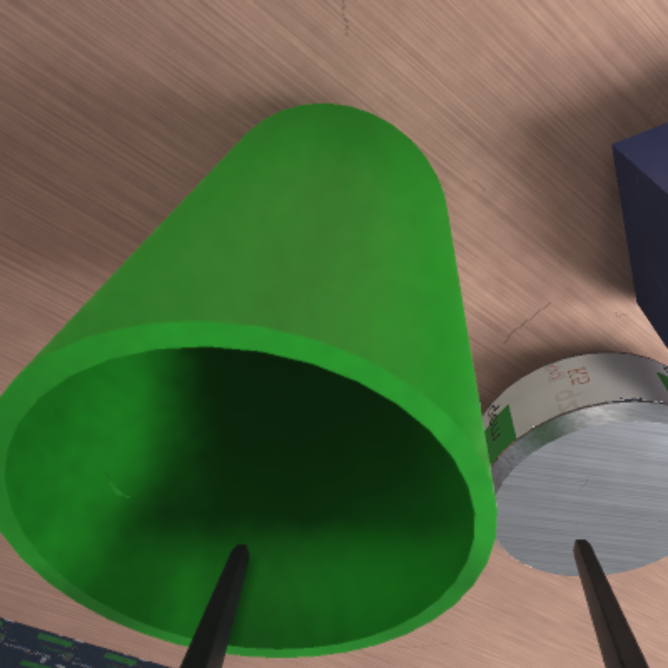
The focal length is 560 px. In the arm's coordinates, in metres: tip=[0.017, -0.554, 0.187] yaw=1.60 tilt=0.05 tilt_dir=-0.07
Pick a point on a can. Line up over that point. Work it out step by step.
Can: pixel (603, 463)
Where the gripper would land: (409, 303)
Error right in the picture ~ 0.060 m
Error up in the picture ~ -0.037 m
Picture right, in the arm's axes = (cos(yaw), sin(yaw)) = (cos(1.60), sin(1.60)) = (-0.029, 1.000)
Picture up, in the arm's axes = (-sin(yaw), cos(yaw)) = (-1.000, -0.029)
Move = error right * picture right + error up * picture up = 0.060 * (-0.029, 1.000) + (-0.037) * (-1.000, -0.029) = (0.035, 0.061) m
Goal = tip + move = (0.017, -0.554) + (0.035, 0.061) = (0.052, -0.493) m
Length of the move = sqrt(0.035**2 + 0.061**2) = 0.070 m
Already lined up (within 0.02 m)? 0.070 >= 0.02, so no
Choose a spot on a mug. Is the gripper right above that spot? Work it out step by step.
Mug: pixel (259, 428)
Where the gripper would land: (409, 303)
Error right in the picture ~ -0.037 m
Error up in the picture ~ -0.003 m
Picture right, in the arm's axes = (cos(yaw), sin(yaw)) = (cos(1.60), sin(1.60)) = (-0.029, 1.000)
Picture up, in the arm's axes = (-sin(yaw), cos(yaw)) = (-1.000, -0.029)
Move = error right * picture right + error up * picture up = -0.037 * (-0.029, 1.000) + (-0.003) * (-1.000, -0.029) = (0.004, -0.037) m
Goal = tip + move = (0.017, -0.554) + (0.004, -0.037) = (0.021, -0.591) m
Length of the move = sqrt(0.004**2 + (-0.037)**2) = 0.037 m
Lined up (within 0.02 m)? 0.037 >= 0.02, so no
